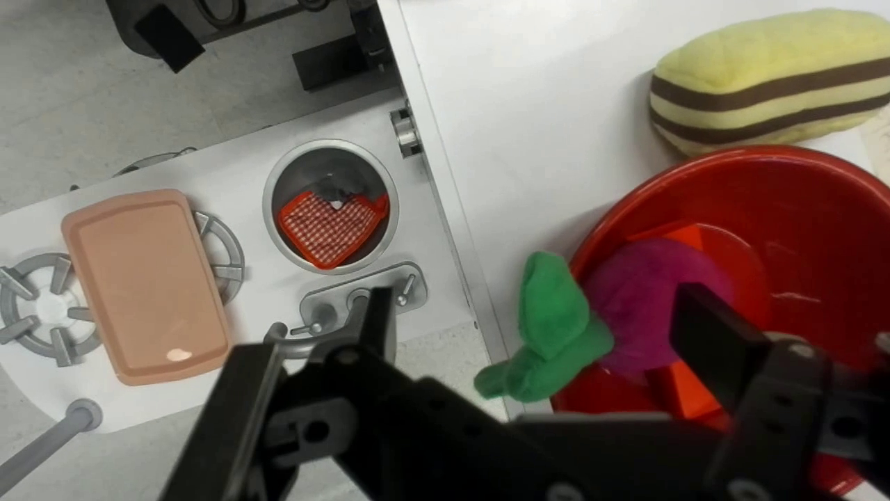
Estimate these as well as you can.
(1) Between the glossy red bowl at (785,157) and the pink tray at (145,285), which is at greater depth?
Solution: the pink tray
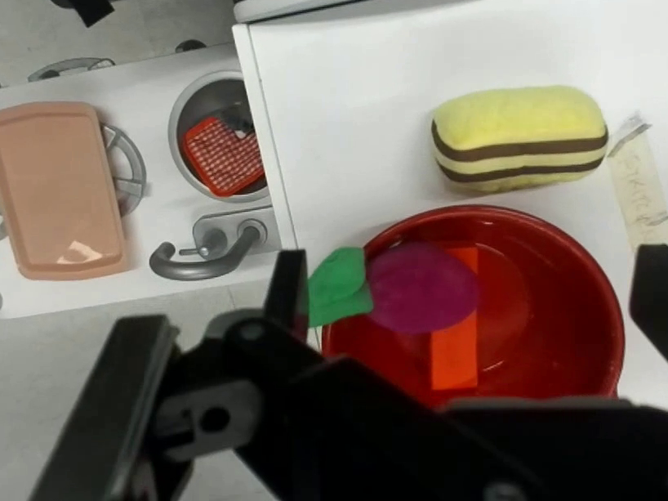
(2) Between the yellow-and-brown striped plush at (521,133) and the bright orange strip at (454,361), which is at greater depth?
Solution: the bright orange strip
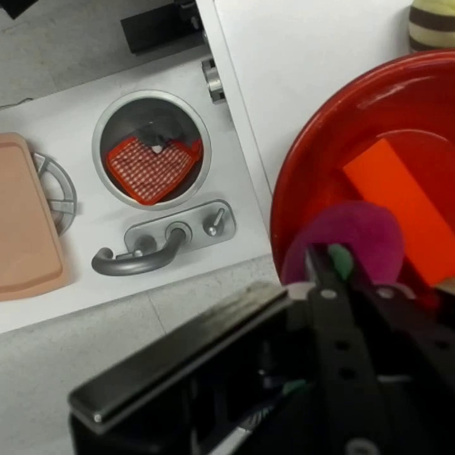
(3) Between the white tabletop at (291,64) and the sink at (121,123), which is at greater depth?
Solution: the sink
